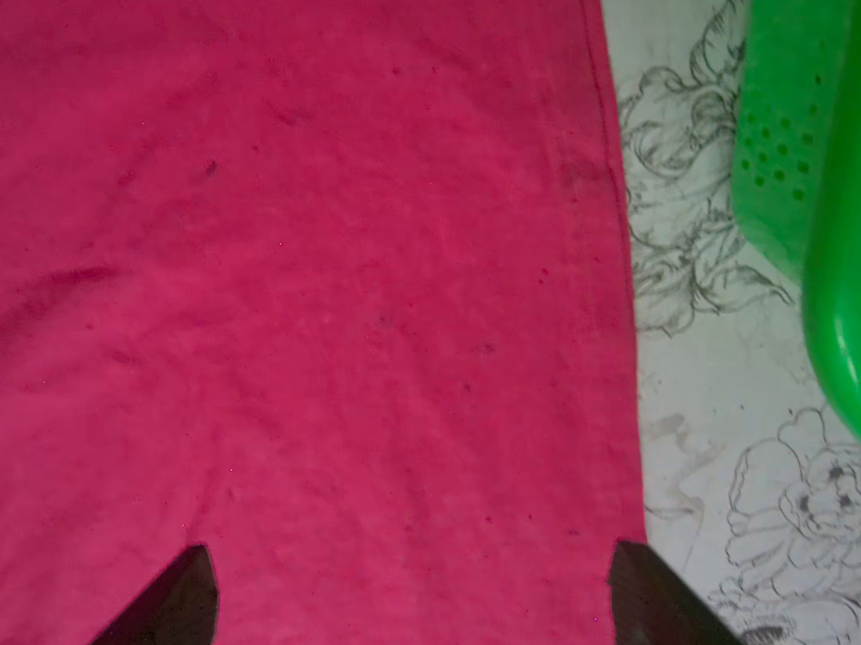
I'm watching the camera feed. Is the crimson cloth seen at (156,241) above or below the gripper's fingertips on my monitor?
Above
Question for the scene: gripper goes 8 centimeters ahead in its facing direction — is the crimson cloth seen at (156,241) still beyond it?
Yes
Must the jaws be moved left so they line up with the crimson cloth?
Yes
